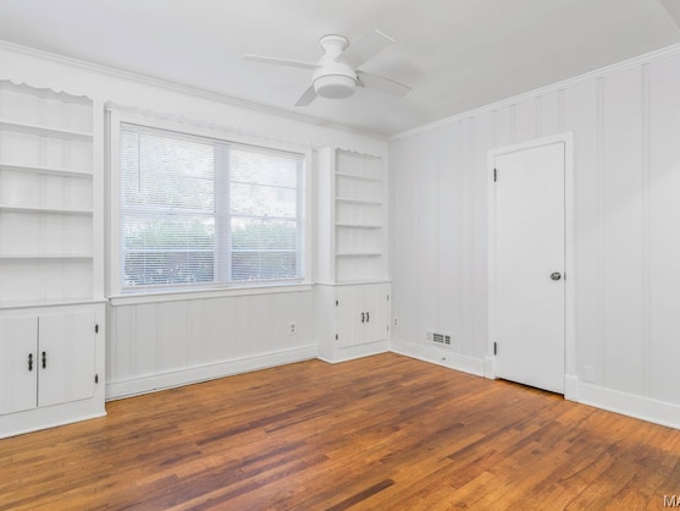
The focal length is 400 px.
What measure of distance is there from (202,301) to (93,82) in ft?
6.71

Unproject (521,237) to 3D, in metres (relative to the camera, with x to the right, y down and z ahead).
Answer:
(1.72, -0.17, 3.71)

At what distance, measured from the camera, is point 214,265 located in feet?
13.3

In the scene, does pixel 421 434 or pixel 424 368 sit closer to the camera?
pixel 421 434

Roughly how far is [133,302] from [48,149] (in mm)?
1374

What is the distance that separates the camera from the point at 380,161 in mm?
5206

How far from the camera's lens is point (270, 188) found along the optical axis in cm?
443

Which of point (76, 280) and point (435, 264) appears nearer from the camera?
point (76, 280)

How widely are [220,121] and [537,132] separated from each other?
2999mm

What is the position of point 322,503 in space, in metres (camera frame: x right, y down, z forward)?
(-0.08, 1.23, 1.98)

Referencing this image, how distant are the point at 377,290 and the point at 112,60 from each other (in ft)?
11.4

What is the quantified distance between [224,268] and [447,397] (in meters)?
2.49

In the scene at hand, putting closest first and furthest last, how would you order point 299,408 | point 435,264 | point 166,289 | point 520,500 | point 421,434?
point 520,500, point 421,434, point 299,408, point 166,289, point 435,264

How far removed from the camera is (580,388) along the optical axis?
3267 millimetres

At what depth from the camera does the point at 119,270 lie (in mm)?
3499

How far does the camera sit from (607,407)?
10.2ft

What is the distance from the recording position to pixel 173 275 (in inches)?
151

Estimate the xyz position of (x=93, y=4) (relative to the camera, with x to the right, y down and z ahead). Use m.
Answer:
(-1.49, -1.51, 2.45)

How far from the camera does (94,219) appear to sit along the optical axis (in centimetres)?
321

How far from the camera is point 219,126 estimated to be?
3948mm

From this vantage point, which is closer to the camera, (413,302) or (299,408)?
(299,408)

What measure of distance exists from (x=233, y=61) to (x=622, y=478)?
3.78 metres

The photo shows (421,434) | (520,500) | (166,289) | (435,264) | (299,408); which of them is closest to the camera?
(520,500)
